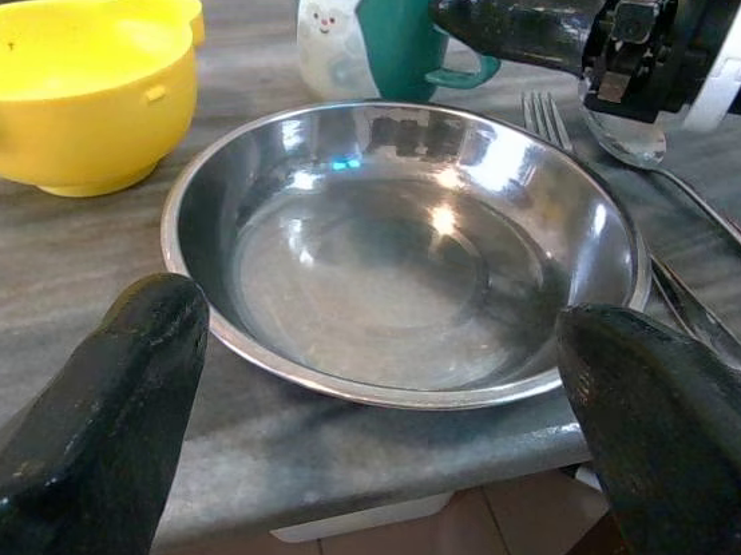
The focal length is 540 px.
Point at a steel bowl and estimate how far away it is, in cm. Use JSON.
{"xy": [385, 253], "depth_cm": 21.7}
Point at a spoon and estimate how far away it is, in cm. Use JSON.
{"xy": [634, 143], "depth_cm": 26.7}
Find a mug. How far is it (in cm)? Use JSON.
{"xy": [371, 43], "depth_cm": 24.1}
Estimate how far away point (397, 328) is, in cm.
19.1
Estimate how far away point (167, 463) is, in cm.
8.1
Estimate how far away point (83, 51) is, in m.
0.260
